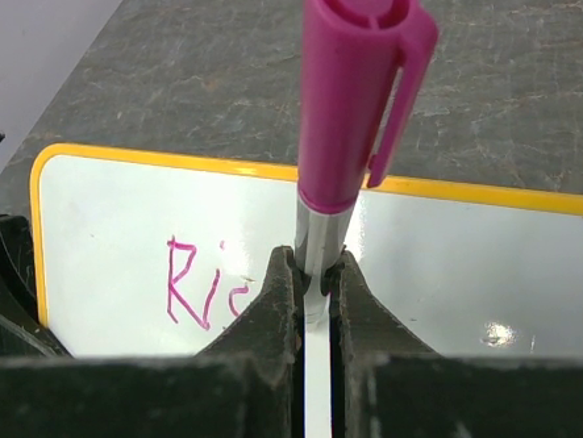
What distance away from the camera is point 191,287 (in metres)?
0.235

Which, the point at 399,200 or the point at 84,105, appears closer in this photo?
the point at 399,200

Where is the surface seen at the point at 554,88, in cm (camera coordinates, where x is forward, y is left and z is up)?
(35.9, -19.2, 9.5)

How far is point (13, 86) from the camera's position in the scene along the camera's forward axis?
0.706 m

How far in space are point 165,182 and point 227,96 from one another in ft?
1.024

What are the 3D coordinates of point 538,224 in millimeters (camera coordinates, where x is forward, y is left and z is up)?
(157, -78, -2)

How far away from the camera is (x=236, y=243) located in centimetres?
21.9

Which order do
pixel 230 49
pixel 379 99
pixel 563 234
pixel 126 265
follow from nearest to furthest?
pixel 379 99 < pixel 563 234 < pixel 126 265 < pixel 230 49

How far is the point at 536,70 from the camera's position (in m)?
0.372

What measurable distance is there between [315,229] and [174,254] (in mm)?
153

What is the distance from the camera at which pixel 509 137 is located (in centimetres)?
36.0

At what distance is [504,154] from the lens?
1.171ft

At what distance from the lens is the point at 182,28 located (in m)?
0.616

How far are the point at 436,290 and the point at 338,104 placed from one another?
13.2cm

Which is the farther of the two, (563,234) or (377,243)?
(377,243)

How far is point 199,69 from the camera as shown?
566 mm

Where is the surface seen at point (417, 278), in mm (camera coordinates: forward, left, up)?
(180, -45, -21)

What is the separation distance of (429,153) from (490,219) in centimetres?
23.1

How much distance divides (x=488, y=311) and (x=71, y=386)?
15.7cm

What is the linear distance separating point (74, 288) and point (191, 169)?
0.342 feet

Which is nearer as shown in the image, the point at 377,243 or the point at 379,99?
the point at 379,99

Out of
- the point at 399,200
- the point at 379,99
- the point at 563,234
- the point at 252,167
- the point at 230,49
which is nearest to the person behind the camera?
the point at 379,99

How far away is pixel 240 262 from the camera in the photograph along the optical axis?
0.219m
